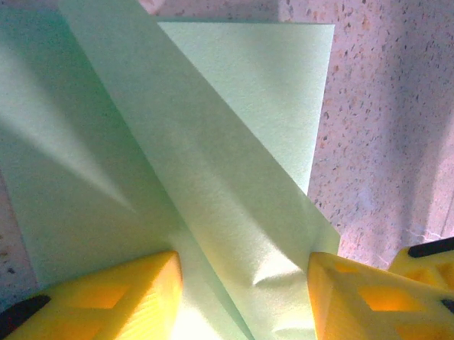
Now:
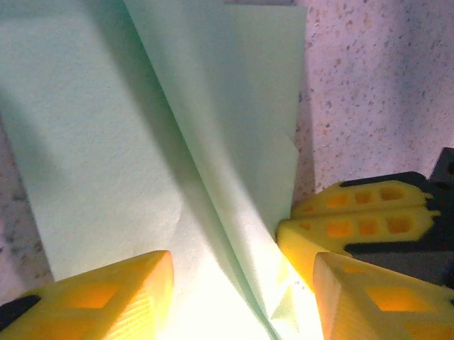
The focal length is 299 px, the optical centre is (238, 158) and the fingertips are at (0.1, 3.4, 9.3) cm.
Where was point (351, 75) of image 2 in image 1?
[349, 82]
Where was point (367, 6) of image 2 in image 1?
[365, 7]
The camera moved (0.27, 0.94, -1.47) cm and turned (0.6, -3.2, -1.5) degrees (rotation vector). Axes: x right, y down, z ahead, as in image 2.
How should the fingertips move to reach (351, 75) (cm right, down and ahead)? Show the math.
In image 1: (349, 82)
Lens distortion: small
Corrected for the turn = (349, 82) rotated by (-0.6, 3.2, 1.5) degrees = (370, 87)
Parallax in x = 370 - 351 = 19 px
Pixels from centre = 370 - 238 = 132 px
Depth = (focal length × move right - pixels from centre × move ahead) / parallax = (299 × 0.27 - 132 × (-1.47)) / 19 = (80.73 - (-194.04)) / 19 = 274.77 / 19 = 14.5 cm
Right of the camera = (x - centre x) × depth / focal length = (351 - 238) × 14.5 / 299 = 5.5 cm
Down from the camera = (y - centre y) × depth / focal length = (75 - 158) × 14.5 / 299 = -4.0 cm
Offset = (right, down, depth) - fingertips = (5.5, -4.0, 14.5) - (0.1, 3.4, 9.3) = (5.4, -7.4, 5.2) cm
Would the fingertips close on that exact spot? no
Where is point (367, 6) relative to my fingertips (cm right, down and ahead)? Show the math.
In image 1: (365, 7)
Lens distortion: small
Corrected for the turn = (365, 7) rotated by (-0.6, 3.2, 1.5) degrees = (388, 11)
Parallax in x = 388 - 367 = 21 px
Pixels from centre = 388 - 238 = 150 px
Depth = (focal length × move right - pixels from centre × move ahead) / parallax = (299 × 0.27 - 150 × (-1.47)) / 21 = (80.73 - (-220.5)) / 21 = 301.23 / 21 = 14.3 cm
Right of the camera = (x - centre x) × depth / focal length = (367 - 238) × 14.3 / 299 = 6.2 cm
Down from the camera = (y - centre y) × depth / focal length = (6 - 158) × 14.3 / 299 = -7.3 cm
Offset = (right, down, depth) - fingertips = (6.2, -7.3, 14.3) - (0.1, 3.4, 9.3) = (6.1, -10.7, 5.0) cm
Would the fingertips close on that exact spot? no
